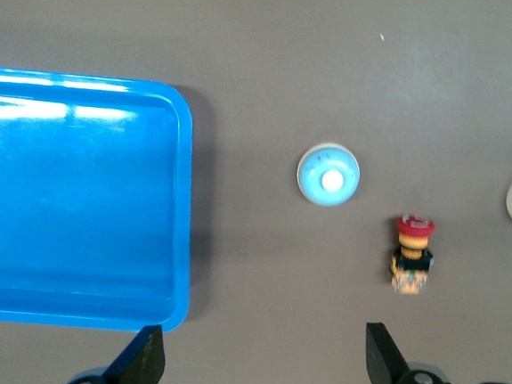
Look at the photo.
Question: Splitting the photo down the middle, which half would be wrong to throw away if the tray at pixel 80,203 is needed, left or right?
Answer: left

Question: Swinging the camera right or left would put the red-capped switch farther from the centre of view. Which is it?
Answer: left

Question: Does hugging the right side of the frame give less or more clearance from the red-capped switch than hugging the left side?
Answer: less

